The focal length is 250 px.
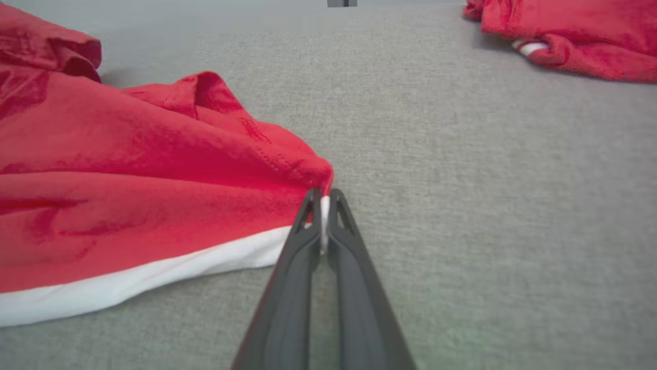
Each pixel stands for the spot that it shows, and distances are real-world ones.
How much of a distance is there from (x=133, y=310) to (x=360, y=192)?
0.105 meters

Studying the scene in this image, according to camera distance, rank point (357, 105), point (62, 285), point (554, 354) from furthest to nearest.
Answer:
point (357, 105)
point (62, 285)
point (554, 354)

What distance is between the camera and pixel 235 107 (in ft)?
0.496

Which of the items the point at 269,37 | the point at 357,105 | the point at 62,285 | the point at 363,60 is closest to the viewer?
the point at 62,285

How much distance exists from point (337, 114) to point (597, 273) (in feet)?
0.437

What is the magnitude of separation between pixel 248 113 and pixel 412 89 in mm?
102

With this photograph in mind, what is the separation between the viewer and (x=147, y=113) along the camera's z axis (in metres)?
0.121

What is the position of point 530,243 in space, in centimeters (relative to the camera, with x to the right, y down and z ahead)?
(7.9, 2.4, 9.5)

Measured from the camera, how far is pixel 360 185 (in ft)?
0.386

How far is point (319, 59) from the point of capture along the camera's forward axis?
0.192m

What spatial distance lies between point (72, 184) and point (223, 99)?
8.4 cm

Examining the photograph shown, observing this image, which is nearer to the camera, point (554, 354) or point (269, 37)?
point (554, 354)

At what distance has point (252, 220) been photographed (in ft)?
0.364

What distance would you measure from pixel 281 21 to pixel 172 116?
0.195 metres

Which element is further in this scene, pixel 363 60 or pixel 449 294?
pixel 363 60

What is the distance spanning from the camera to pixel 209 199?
0.369 ft

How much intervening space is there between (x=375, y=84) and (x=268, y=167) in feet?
0.314

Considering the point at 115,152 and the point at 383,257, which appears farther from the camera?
the point at 115,152

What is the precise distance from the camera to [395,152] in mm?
127

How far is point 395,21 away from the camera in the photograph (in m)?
0.234

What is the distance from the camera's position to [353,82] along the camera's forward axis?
0.548ft

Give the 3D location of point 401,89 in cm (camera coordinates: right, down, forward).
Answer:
(4.7, -5.8, 15.8)

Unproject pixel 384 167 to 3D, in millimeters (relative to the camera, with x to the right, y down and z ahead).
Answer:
(28, -7, 122)
